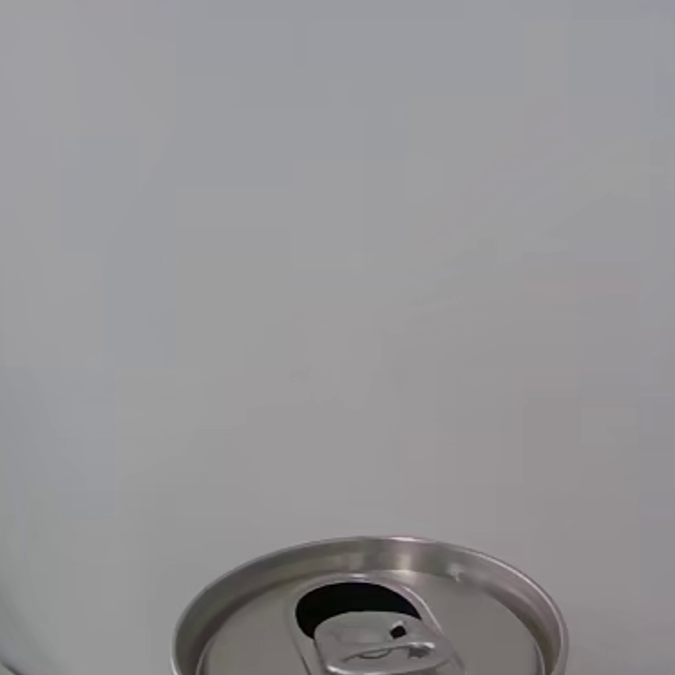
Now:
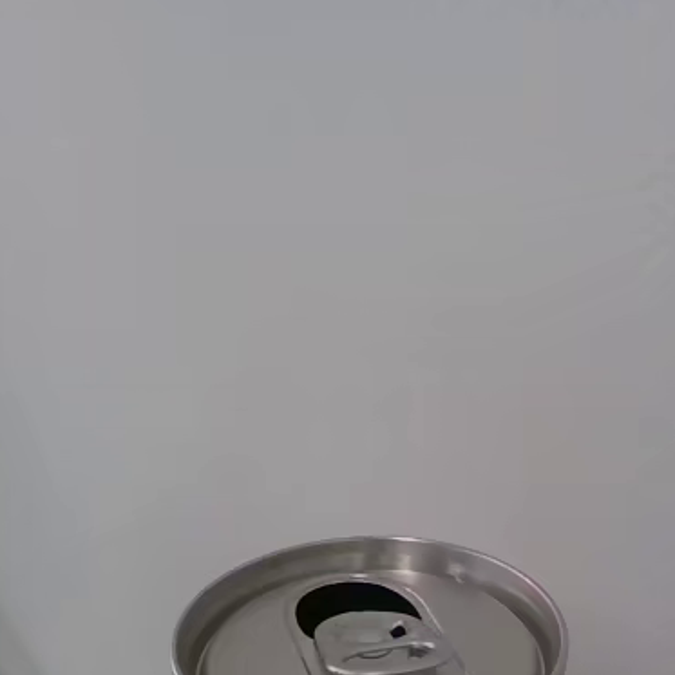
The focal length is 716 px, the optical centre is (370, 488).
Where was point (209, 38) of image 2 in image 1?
[215, 88]
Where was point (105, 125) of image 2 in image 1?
[119, 155]
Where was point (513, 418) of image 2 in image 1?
[479, 434]
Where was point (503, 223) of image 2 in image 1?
[472, 266]
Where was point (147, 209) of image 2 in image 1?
[156, 231]
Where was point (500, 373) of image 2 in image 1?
[468, 395]
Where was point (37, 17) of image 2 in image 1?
[58, 54]
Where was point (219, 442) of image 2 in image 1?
[218, 443]
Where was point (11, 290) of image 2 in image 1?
[26, 295]
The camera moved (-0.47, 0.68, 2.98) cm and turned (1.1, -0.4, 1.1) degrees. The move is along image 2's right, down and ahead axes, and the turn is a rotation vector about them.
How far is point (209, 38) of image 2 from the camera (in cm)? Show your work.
In image 1: (215, 88)
Lens distortion: too large to triangulate
Depth ≈ 22.4 cm
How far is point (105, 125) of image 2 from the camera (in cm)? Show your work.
In image 1: (119, 155)
Lens distortion: small
With the camera's turn undone = (119, 155) rotated by (-1.1, 0.4, -1.1) degrees = (121, 177)
Parallax in y = 177 − 125 = 52 px
Pixels from centre = 177 − 488 = -311 px
Depth = (focal length × move down − pixels from centre × move ahead) / parallax = (716 × 0.68 − (-311) × 2.98) / 52 = (486.88 − (-926.78)) / 52 = 1413.66 / 52 = 27.2 cm
